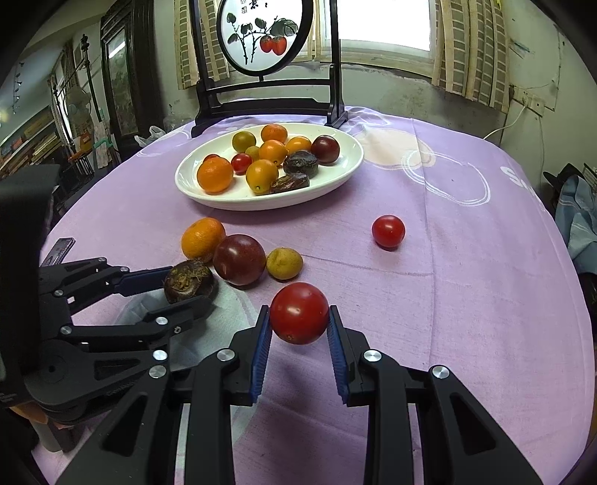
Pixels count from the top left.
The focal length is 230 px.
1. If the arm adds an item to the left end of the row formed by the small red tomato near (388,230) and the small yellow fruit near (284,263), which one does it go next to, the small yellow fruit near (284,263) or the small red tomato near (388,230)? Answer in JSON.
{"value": "the small yellow fruit"}
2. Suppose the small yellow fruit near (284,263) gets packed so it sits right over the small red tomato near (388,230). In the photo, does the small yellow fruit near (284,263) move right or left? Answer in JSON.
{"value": "right"}
